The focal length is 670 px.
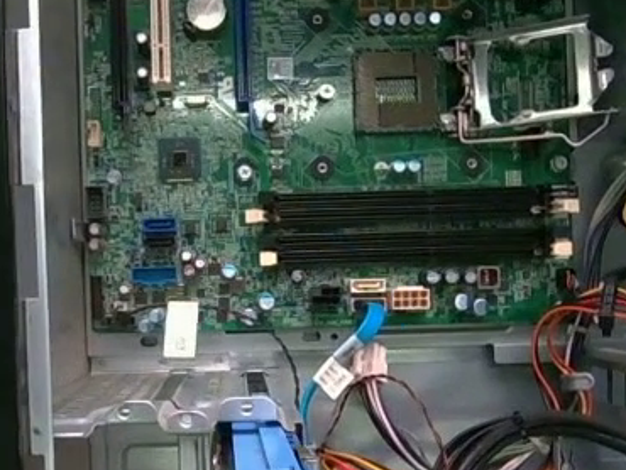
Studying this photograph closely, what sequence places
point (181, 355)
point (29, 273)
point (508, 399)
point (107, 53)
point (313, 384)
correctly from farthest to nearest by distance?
point (508, 399) → point (107, 53) → point (313, 384) → point (181, 355) → point (29, 273)

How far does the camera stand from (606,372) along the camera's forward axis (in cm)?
31.8

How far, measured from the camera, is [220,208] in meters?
0.333

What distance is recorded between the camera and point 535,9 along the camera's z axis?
35.8 centimetres

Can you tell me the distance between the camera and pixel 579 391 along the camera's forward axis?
32.1cm

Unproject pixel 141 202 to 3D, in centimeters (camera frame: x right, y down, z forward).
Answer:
(-8.6, -1.6, 32.8)

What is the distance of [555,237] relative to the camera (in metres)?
0.331

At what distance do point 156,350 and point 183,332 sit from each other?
0.071 meters

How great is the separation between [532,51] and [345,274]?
0.145 m

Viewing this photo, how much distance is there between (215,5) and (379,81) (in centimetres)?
8.9

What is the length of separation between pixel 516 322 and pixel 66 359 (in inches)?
8.65

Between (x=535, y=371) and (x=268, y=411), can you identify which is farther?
(x=535, y=371)

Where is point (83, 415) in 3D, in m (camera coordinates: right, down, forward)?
(-0.073, 0.057, 0.201)

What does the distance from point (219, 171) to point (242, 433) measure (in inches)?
7.03

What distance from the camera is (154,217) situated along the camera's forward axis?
1.056 ft

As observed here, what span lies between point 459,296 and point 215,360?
124 mm

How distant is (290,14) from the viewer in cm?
34.4

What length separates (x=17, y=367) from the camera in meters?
0.170

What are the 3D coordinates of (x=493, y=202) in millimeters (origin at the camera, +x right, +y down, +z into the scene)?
(87, -15, 343)

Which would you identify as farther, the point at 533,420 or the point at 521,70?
the point at 521,70

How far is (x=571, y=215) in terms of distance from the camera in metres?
0.347

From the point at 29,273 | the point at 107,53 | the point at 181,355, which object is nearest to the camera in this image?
the point at 29,273

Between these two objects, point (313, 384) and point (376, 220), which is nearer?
point (313, 384)
